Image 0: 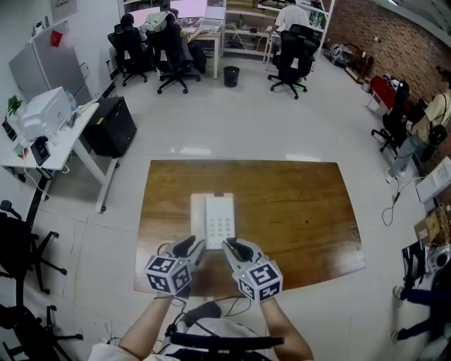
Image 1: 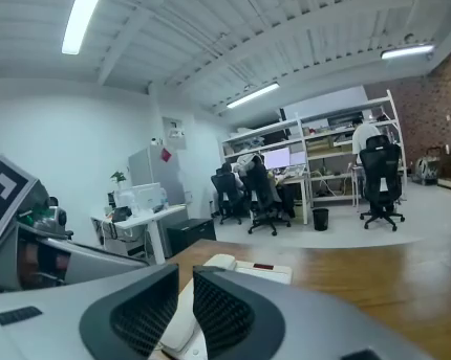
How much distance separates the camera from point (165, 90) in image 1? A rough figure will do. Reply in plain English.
2.5 m from the camera.

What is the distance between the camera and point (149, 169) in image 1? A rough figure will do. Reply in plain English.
The camera is 1.7 m from point (149, 169) in image 1.

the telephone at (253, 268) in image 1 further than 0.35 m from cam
No

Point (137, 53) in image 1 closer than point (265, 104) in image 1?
Yes

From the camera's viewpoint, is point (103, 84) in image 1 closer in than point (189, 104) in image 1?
Yes

